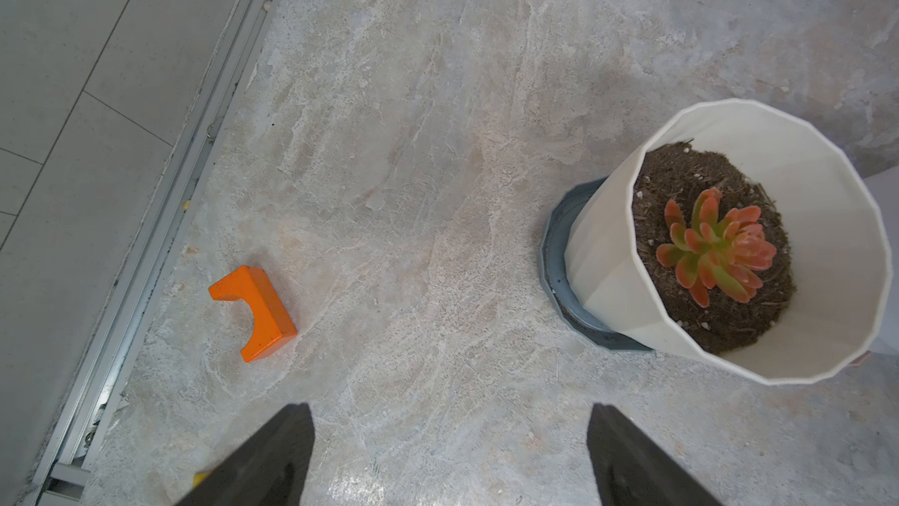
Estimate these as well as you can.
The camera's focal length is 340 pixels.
Please tell me how far I should go up or down in the tool frame to center on the soil at (680,169). Give it in cm.
Aligning the fingers with the soil at (680,169), as seen in the wrist camera, takes a vertical move of 1.9cm up.

How far away is the orange block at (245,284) from the hand's fingertips (cm)?
The Euclidean distance from the gripper fingertips to the orange block is 21.7cm.

Along the line the hand is pointing, how far ahead of the fingertips does the reddish succulent lie (cm)?
Moving straight along its axis, the tool tip reaches the level of the reddish succulent after 10.6cm.

if the hand moves 7cm straight ahead, does it still fall short of the soil at (680,169)
Yes

On which side, left or right, of the fingers is the soil at (680,169)?
From the hand's current position, the soil at (680,169) is to the right.

